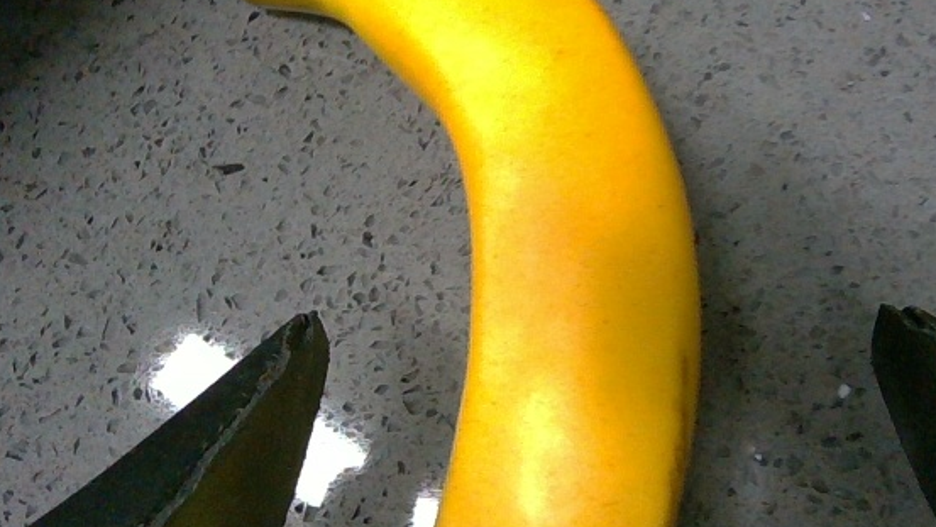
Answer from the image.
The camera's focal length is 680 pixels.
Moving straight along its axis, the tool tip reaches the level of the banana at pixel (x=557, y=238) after 0.6 centimetres.
